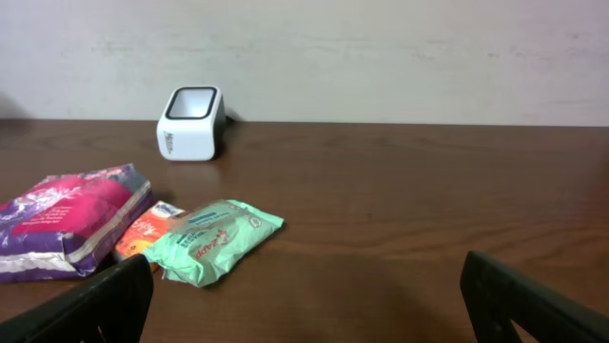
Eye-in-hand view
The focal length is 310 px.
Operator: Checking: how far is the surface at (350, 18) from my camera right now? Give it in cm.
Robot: 50.3cm, roughly.
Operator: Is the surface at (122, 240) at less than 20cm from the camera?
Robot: no
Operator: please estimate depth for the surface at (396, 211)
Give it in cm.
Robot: 37.4cm or so.
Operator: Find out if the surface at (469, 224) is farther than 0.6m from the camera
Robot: no
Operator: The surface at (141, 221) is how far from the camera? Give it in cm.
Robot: The depth is 32.2cm.
